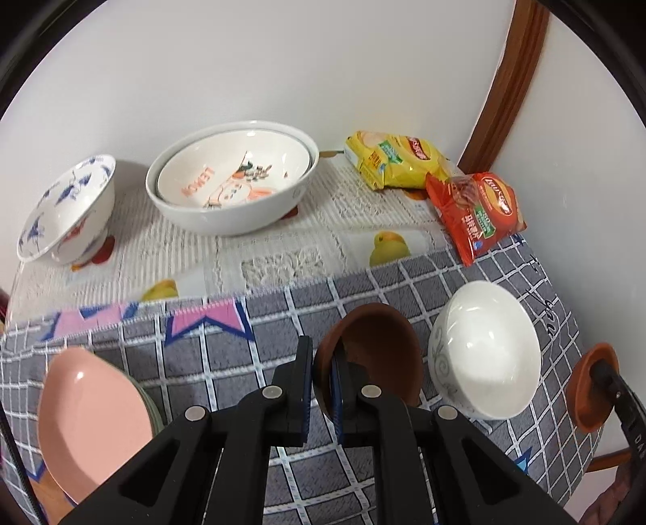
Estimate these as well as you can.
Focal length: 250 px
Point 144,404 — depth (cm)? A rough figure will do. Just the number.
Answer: 12
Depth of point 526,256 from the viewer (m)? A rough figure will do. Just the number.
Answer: 0.31
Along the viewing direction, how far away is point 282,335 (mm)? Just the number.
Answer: 204
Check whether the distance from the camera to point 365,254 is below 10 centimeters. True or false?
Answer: false
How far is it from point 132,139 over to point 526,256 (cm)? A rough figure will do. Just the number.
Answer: 64
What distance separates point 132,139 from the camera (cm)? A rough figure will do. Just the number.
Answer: 23
